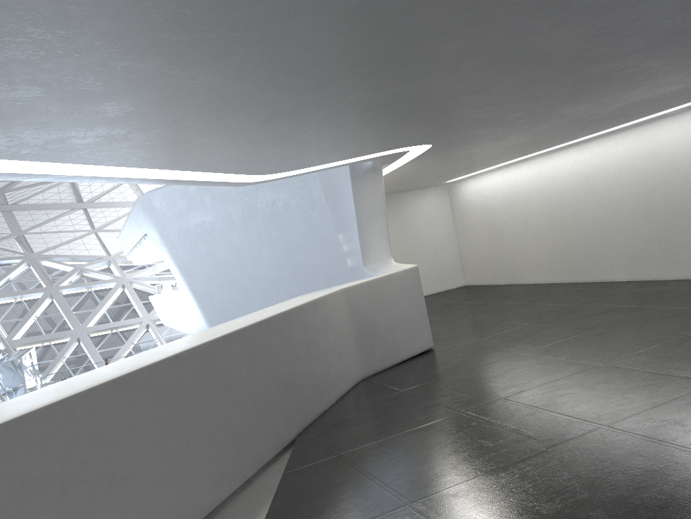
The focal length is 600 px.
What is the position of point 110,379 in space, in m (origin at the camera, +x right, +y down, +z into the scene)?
(-2.07, 1.06, 5.28)

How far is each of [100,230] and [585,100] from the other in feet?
154

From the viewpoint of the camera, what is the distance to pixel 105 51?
3557mm

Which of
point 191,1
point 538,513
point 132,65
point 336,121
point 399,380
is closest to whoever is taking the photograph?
point 191,1

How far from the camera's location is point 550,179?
1745 cm

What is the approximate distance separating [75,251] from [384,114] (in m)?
46.3

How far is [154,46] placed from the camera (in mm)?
3660

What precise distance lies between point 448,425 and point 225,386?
274 cm

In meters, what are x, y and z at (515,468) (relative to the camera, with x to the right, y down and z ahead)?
(1.62, 1.99, 5.71)

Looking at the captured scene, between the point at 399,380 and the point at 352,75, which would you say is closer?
the point at 352,75

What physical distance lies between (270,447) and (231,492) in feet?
3.13

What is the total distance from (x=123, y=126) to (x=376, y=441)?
458 centimetres

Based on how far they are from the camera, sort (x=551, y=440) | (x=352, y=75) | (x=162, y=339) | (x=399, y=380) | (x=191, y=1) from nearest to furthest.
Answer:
1. (x=191, y=1)
2. (x=352, y=75)
3. (x=551, y=440)
4. (x=399, y=380)
5. (x=162, y=339)

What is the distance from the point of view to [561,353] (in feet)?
31.6

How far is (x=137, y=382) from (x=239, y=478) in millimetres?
1930

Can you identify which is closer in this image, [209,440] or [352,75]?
[352,75]

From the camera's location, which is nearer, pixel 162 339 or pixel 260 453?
pixel 260 453

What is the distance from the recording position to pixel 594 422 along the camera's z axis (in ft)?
21.2

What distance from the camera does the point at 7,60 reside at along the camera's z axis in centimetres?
339

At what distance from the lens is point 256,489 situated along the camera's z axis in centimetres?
679

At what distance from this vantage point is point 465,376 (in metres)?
9.47

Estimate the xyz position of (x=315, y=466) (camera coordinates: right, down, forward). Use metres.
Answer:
(-0.34, 2.36, 6.84)

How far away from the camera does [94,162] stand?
20.2 ft
